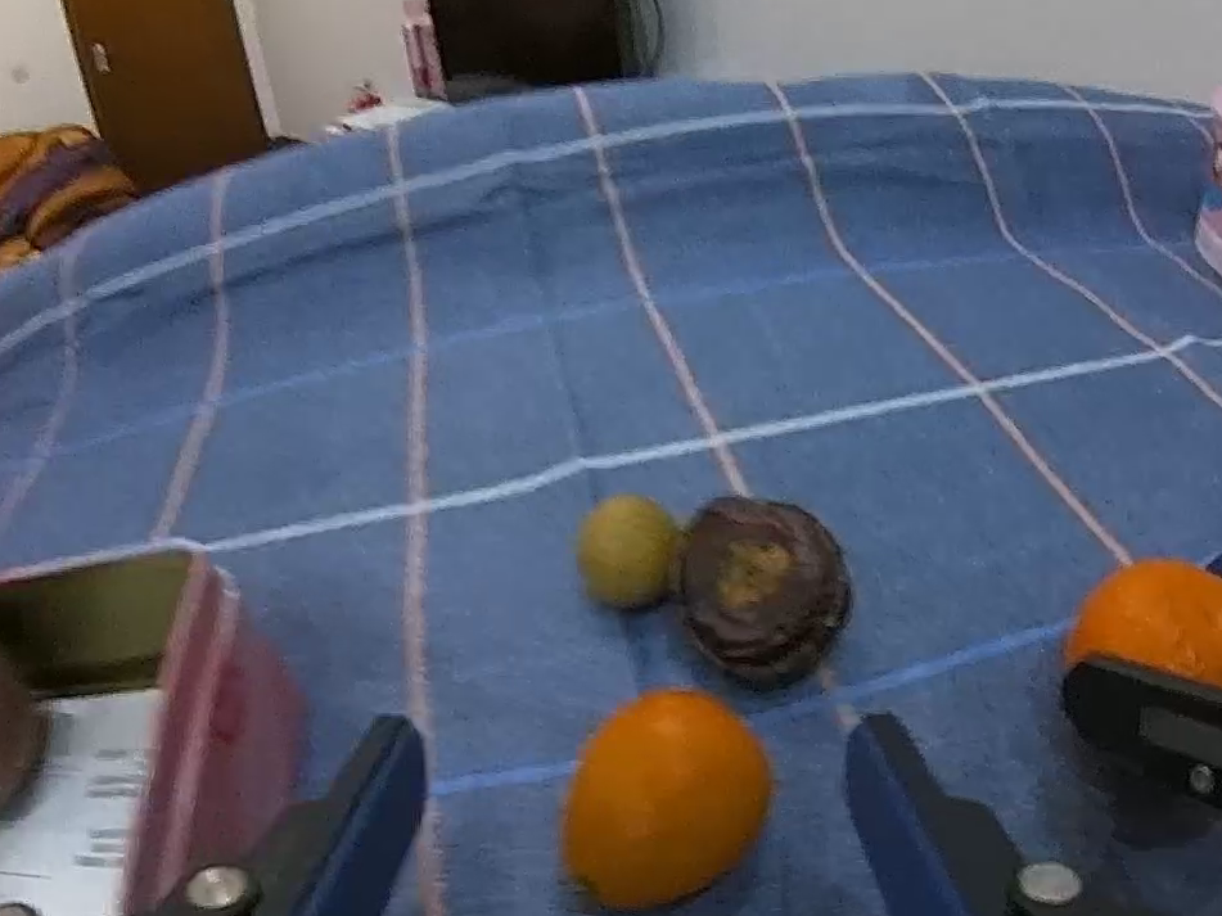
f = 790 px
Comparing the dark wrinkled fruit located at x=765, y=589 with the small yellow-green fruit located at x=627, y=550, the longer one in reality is the dark wrinkled fruit.
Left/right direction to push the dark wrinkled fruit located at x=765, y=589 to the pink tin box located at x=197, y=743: left.
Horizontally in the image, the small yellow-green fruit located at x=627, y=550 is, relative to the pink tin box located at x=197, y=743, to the right.
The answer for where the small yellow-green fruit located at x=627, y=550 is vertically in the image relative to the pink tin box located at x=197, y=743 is up.
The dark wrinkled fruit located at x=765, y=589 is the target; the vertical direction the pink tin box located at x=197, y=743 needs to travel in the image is up.
